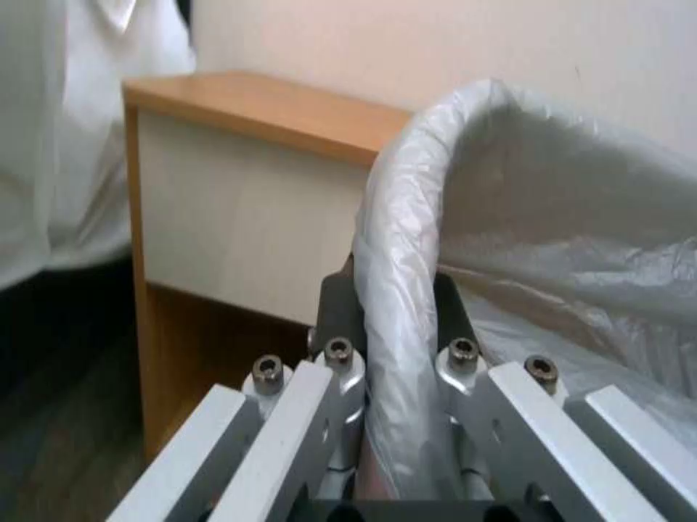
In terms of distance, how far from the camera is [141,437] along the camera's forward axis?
0.575m

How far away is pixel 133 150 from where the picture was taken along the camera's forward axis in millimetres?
357

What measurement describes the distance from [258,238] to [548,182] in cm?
29.8

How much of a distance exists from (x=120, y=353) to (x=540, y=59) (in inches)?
34.06

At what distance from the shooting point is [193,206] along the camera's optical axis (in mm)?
369

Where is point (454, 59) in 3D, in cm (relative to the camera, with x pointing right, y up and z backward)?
(18.2, 25.7, -60.1)

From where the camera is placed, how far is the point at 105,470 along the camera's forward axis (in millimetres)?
527

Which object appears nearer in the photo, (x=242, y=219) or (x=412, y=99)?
(x=242, y=219)

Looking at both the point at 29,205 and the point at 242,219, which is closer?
the point at 29,205

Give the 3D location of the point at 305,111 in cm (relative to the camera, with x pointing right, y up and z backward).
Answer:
(-4.9, 12.9, -40.7)

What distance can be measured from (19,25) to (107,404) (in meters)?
0.567

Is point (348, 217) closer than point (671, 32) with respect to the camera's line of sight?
Yes

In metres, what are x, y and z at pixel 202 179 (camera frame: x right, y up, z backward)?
(-0.148, 0.062, -0.358)

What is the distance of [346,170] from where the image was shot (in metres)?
0.339

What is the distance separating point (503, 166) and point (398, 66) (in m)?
0.543

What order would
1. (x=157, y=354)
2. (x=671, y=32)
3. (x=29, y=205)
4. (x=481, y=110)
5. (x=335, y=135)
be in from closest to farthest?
1. (x=481, y=110)
2. (x=29, y=205)
3. (x=335, y=135)
4. (x=157, y=354)
5. (x=671, y=32)

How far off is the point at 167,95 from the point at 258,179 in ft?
0.329

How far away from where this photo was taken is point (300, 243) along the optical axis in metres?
0.370

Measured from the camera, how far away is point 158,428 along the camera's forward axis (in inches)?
19.76

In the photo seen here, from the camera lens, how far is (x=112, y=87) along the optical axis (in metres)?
0.413

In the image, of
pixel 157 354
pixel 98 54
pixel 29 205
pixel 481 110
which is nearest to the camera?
pixel 481 110

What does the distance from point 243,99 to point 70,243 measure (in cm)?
21.7

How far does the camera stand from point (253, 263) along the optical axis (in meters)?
0.383
